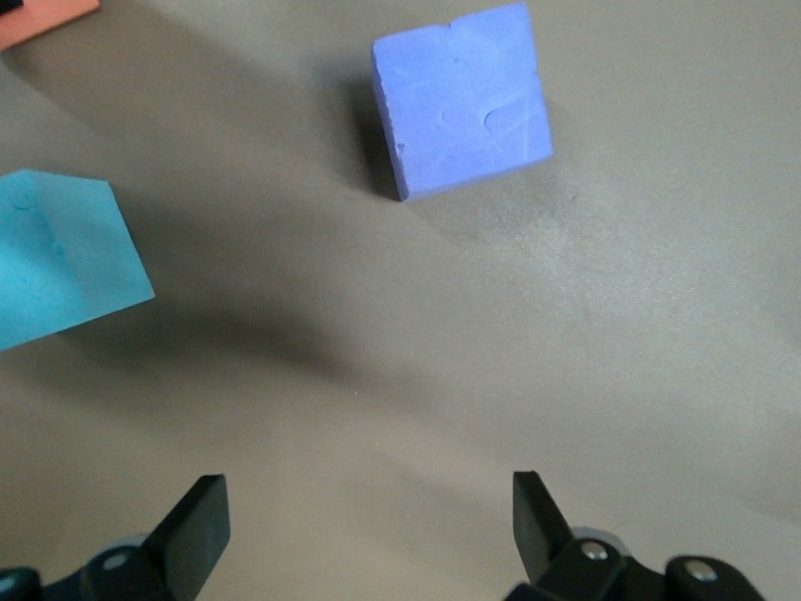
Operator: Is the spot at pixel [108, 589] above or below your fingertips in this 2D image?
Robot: below
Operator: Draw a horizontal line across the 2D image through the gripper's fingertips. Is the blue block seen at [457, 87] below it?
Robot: no
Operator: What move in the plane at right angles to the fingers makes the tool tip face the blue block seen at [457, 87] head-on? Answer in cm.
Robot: right: 3.2 centimeters, up: 13.9 centimeters
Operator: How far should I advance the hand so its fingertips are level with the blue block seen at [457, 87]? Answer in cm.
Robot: 3.7 centimeters
